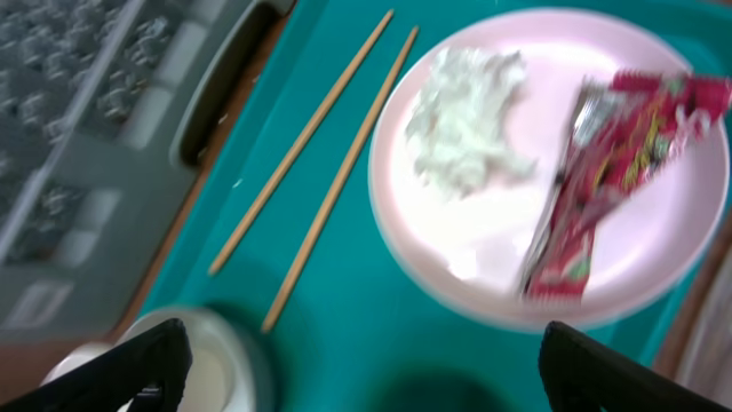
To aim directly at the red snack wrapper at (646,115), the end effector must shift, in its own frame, up.
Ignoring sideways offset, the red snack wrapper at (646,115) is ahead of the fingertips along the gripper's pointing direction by 0.11 meters.
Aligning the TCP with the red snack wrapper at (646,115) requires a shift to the right.
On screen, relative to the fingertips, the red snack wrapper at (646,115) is higher.
